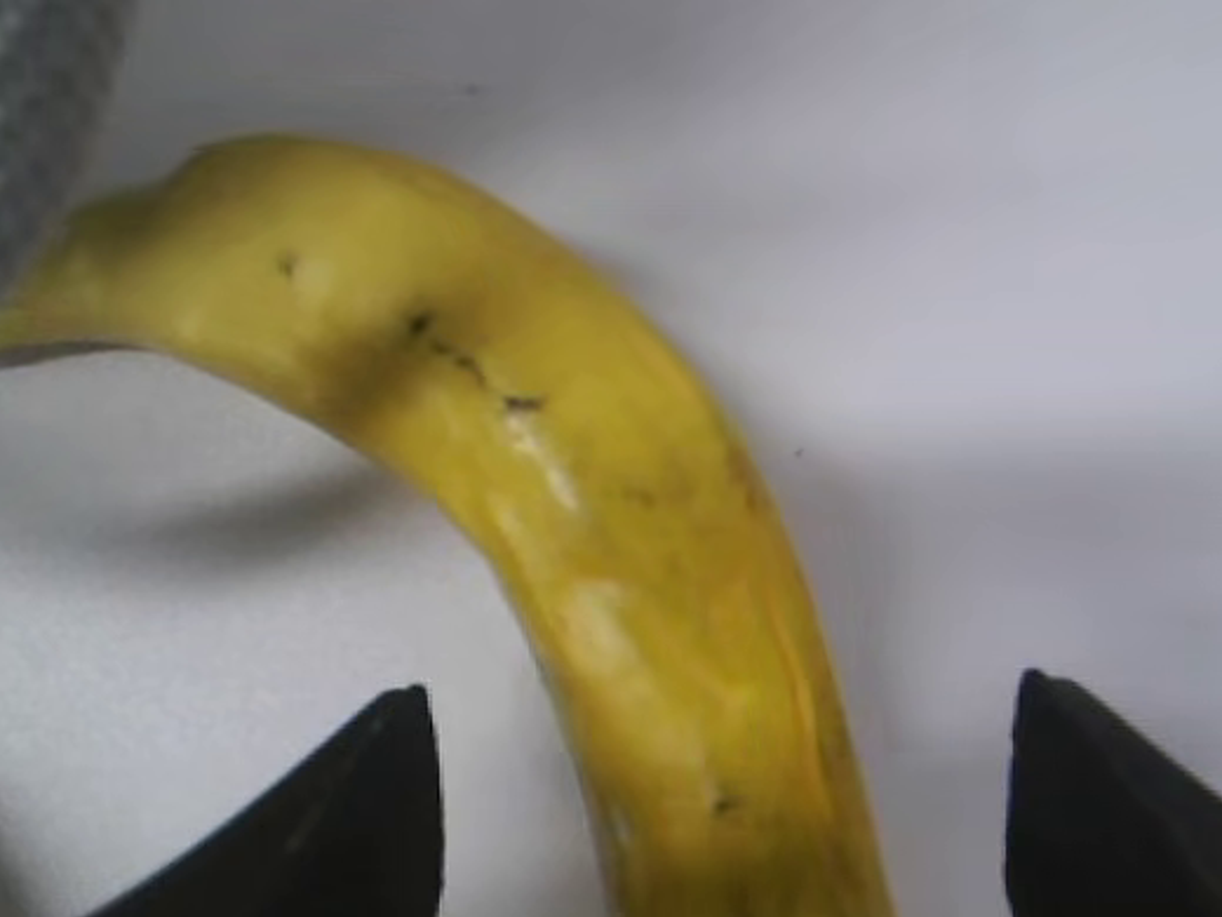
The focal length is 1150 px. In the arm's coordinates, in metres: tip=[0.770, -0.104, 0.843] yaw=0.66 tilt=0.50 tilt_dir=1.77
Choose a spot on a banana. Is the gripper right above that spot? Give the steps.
Banana: pixel (689, 708)
Spot straight below the gripper: (714, 753)
Gap right in the picture ~ -0.003 m
Gap up in the picture ~ 0.005 m
Picture right, in the arm's axes = (cos(yaw), sin(yaw)) = (cos(0.66), sin(0.66)) = (0.790, 0.613)
Picture up, in the arm's axes = (-sin(yaw), cos(yaw)) = (-0.613, 0.790)
Move = gap right * picture right + gap up * picture up = -0.003 * (0.790, 0.613) + 0.005 * (-0.613, 0.790) = (-0.005, 0.002) m
New position = tip + move = (0.770, -0.104) + (-0.005, 0.002) = (0.765, -0.102) m
Length of the move = sqrt((-0.005)**2 + 0.002**2) = 0.005 m
Lined up (within 0.02 m)? 0.005 < 0.02, so yes
